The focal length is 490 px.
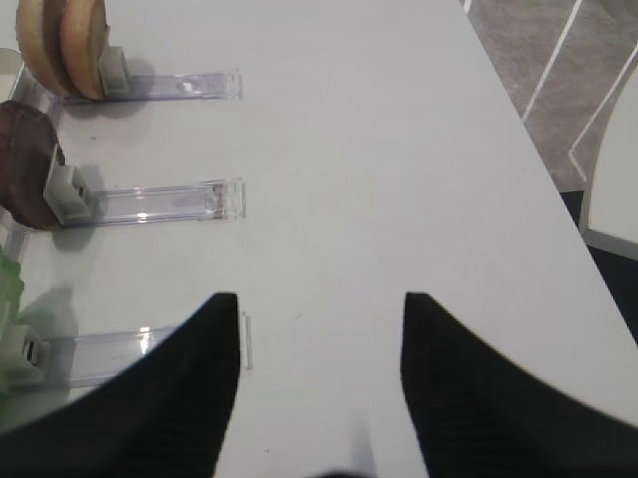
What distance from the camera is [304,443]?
29.8cm

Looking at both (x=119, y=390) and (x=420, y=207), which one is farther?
(x=420, y=207)

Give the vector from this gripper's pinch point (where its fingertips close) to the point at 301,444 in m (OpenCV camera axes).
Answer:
(-0.012, 0.109, 0.176)

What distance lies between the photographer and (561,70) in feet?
5.358

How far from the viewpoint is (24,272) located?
0.359 metres

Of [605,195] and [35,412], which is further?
[605,195]

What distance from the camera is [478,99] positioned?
500mm

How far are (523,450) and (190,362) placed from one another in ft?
0.174

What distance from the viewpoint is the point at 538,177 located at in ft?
1.433

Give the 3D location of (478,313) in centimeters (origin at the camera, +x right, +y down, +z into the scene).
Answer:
(11.4, 6.5, 35.5)

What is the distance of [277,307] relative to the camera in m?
0.351

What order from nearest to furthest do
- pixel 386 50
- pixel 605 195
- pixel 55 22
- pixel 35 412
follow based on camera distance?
pixel 35 412, pixel 55 22, pixel 605 195, pixel 386 50

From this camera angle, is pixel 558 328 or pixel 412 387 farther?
pixel 558 328

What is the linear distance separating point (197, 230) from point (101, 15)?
21.8cm

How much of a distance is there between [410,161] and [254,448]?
270 mm

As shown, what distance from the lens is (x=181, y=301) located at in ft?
1.151

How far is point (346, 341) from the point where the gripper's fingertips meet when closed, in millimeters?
223

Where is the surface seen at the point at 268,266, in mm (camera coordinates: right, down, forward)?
(-41, 33, 371)

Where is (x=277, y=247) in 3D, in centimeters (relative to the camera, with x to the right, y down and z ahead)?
(-3.5, 1.9, 38.2)

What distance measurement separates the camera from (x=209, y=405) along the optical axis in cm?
9.4

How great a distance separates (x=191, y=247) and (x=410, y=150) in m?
0.215

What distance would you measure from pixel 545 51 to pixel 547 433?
1.897 m

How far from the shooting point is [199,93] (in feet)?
1.588

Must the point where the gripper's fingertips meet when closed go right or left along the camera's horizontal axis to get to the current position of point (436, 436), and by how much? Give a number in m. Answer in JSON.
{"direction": "right", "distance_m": 0.023}

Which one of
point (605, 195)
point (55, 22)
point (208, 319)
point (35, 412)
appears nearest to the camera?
point (208, 319)

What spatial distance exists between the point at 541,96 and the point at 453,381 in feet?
5.447

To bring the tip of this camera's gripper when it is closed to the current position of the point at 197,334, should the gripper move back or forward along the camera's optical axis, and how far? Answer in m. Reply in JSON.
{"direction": "back", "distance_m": 0.028}
